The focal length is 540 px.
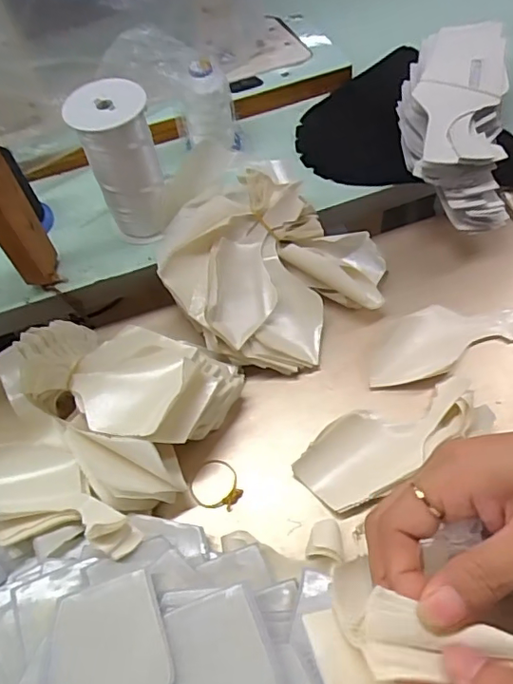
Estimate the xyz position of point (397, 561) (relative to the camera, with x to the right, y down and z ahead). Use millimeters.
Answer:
(57, 90, 221)

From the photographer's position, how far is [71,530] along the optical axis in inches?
18.00

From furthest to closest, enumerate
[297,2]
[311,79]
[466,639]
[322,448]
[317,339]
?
[297,2] > [311,79] > [317,339] > [322,448] > [466,639]

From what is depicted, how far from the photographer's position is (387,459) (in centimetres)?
49.0

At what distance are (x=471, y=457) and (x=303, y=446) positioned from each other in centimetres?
31.1

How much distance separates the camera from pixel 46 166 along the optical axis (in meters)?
0.68

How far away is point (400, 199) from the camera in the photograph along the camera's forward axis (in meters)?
0.66

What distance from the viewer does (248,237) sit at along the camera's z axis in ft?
1.89

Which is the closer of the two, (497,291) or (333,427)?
(333,427)

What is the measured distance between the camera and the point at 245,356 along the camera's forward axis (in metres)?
0.54

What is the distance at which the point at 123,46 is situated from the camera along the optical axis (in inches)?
21.81

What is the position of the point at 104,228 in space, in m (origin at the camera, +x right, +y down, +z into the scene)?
(-0.180, -0.134, 0.642)

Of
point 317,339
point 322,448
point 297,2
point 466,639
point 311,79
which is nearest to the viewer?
point 466,639

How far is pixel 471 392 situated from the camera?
515 mm

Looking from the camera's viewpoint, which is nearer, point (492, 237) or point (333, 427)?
point (333, 427)

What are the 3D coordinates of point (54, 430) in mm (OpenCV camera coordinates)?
(-194, 85, 522)

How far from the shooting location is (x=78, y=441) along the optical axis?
476mm

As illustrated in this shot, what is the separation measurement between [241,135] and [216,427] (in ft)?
1.24

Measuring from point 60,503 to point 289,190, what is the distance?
37.3cm

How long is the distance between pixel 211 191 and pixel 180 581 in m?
0.38

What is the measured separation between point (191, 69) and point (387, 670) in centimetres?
59.3

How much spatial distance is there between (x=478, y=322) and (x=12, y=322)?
50.3 centimetres

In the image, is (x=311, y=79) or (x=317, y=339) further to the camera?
(x=311, y=79)
